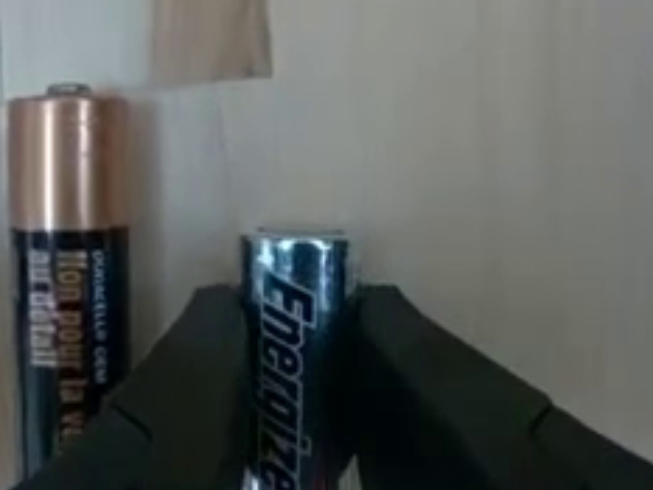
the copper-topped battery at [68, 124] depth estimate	9.5 cm
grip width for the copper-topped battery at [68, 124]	1.2 cm
